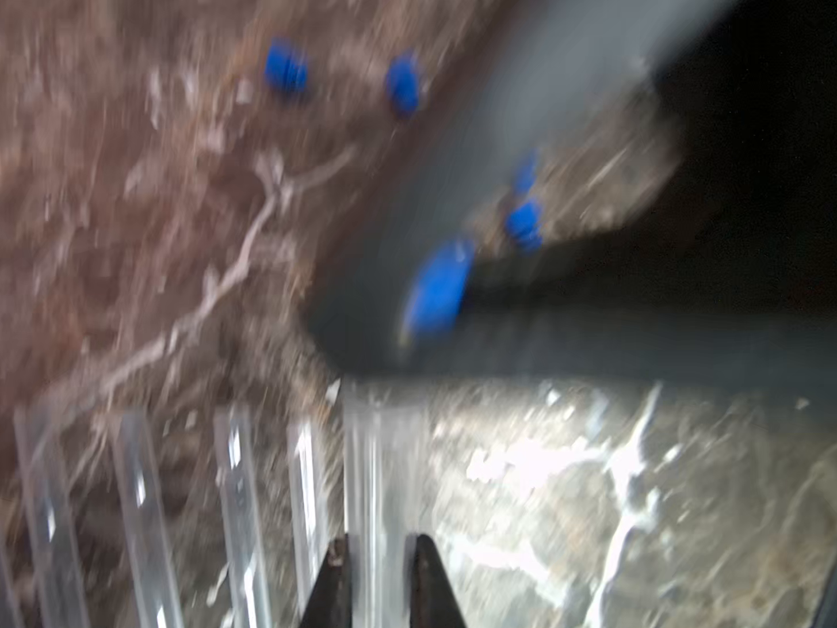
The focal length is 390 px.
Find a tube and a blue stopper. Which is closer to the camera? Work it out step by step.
Tube: at (253, 627), depth ≈ 17.8 cm
Blue stopper: at (287, 73), depth ≈ 21.3 cm
Comparison: 17.8 < 21.3
Answer: tube
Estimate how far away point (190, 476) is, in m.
0.186
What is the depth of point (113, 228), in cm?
20.0
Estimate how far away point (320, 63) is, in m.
0.215
